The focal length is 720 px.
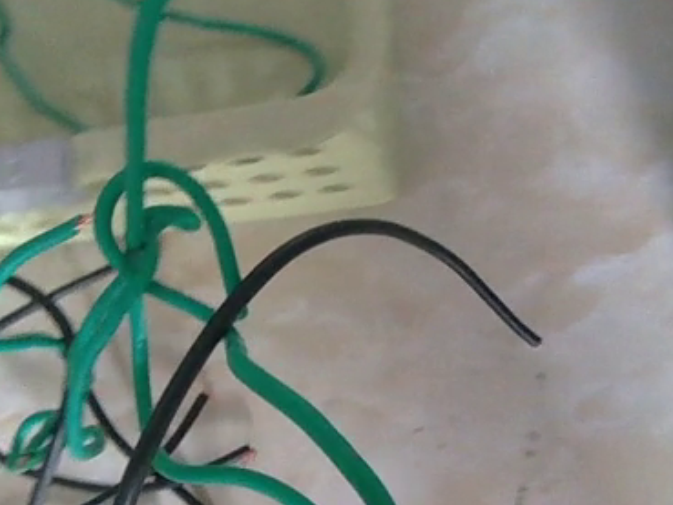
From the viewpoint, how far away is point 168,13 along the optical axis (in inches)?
9.88

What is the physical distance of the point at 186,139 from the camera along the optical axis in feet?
0.478

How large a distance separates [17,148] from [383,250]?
103mm

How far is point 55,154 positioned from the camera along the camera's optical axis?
152 millimetres

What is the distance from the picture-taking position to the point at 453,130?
22.1 centimetres

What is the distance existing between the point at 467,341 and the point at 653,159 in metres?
0.076

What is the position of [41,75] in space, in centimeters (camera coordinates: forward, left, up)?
(26.0, 10.1, 6.1)

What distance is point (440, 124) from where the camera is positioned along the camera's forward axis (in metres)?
0.223

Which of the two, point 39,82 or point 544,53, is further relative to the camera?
point 39,82

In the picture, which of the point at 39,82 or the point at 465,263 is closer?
the point at 465,263

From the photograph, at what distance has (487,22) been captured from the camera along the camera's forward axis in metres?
0.228

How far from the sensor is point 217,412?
0.708 feet

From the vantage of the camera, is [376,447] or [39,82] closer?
[376,447]

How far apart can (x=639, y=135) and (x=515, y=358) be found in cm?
7.5

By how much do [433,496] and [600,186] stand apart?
0.333 ft

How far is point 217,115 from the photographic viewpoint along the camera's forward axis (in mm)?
145

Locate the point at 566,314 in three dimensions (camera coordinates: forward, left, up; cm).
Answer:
(19.8, -6.5, -1.8)
